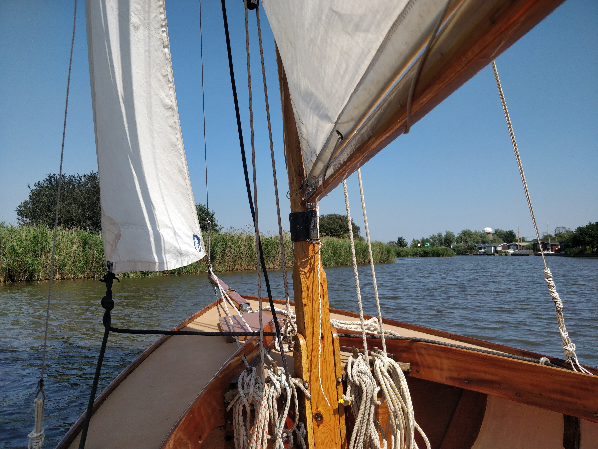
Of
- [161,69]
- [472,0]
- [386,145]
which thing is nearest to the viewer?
[472,0]

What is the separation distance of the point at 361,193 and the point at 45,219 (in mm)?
28650

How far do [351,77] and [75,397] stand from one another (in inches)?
155

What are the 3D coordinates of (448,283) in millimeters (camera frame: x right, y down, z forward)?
(5132, 2018, 11547)

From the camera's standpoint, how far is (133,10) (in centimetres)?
196

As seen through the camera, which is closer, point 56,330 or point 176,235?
point 176,235

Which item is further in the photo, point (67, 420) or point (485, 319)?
point (485, 319)

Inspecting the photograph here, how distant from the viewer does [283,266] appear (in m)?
1.72

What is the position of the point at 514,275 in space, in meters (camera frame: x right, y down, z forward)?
(9.01, 2.14, 14.07)

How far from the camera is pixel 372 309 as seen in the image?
6797 millimetres

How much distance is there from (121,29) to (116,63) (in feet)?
0.78

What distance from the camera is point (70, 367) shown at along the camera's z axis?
13.4 ft

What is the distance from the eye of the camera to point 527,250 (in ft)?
179

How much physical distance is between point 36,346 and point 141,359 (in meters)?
3.59

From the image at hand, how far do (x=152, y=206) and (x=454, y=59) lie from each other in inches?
72.8

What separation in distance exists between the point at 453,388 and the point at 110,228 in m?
2.02

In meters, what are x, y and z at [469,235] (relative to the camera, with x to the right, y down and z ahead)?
(35.53, 2.33, 70.00)

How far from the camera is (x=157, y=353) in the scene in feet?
8.63

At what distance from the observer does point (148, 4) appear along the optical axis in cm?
206

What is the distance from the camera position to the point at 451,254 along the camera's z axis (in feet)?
136

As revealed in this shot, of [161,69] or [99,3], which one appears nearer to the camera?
[99,3]

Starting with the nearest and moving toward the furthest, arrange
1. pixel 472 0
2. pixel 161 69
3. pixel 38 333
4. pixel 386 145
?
pixel 472 0 → pixel 386 145 → pixel 161 69 → pixel 38 333

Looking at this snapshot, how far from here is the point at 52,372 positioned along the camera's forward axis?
3912mm
